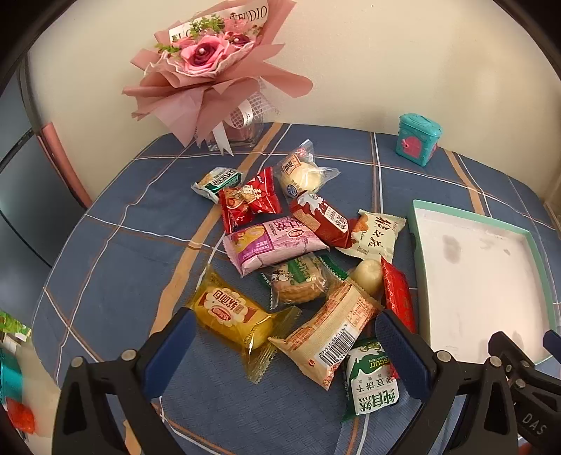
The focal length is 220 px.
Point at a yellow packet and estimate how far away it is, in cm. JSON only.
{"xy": [228, 315], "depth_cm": 16.7}
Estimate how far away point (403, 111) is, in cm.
36.7
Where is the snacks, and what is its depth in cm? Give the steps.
Location: (298, 252)
Edges: (228, 257), (310, 229)
Span in pixels = √((310 - 228)² + (257 - 229)²) = 87 px
Real span ≈ 9.5 cm
Depth = focal length × real span / span in pixels = 220 × 9.5 / 87 = 24.0 cm
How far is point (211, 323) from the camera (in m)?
0.177
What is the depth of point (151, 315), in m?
0.215
